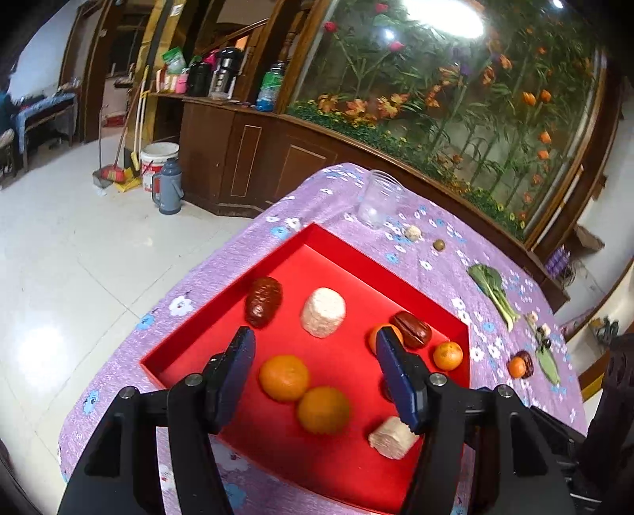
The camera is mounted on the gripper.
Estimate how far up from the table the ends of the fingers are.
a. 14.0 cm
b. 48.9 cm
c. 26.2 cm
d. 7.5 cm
d. 7.5 cm
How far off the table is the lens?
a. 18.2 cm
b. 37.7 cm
a. 18.2 cm
